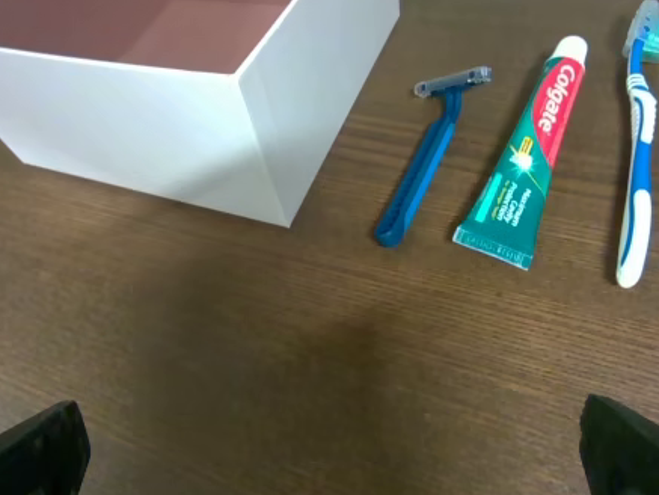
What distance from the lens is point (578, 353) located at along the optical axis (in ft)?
0.652

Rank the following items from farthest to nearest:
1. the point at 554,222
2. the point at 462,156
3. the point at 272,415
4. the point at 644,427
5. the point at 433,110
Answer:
the point at 433,110, the point at 462,156, the point at 554,222, the point at 272,415, the point at 644,427

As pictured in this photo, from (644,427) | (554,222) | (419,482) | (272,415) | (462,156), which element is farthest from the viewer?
(462,156)

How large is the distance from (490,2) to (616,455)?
0.336 metres

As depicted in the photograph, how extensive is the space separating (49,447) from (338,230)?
182mm

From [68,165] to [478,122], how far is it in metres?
0.245

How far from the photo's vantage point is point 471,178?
0.841 ft

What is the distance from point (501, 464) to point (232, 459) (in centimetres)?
10.4

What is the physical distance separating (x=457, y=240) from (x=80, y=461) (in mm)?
181

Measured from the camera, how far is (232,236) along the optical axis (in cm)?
25.9

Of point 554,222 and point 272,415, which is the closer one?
point 272,415

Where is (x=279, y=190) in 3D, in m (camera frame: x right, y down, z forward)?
(-0.024, -0.027, 0.238)

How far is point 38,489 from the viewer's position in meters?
0.081

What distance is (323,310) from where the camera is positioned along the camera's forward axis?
227 millimetres

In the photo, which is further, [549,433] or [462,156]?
[462,156]

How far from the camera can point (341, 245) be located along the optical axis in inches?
9.66

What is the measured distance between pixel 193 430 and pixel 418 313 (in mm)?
109

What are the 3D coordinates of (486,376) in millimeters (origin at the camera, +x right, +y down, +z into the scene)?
(64, 52, 199)

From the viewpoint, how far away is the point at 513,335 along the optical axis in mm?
207

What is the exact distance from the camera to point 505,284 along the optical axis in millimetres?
220

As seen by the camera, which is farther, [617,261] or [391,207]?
[391,207]

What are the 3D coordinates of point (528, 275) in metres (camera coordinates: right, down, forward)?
(0.090, 0.013, 0.221)

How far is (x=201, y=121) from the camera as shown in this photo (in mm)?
203
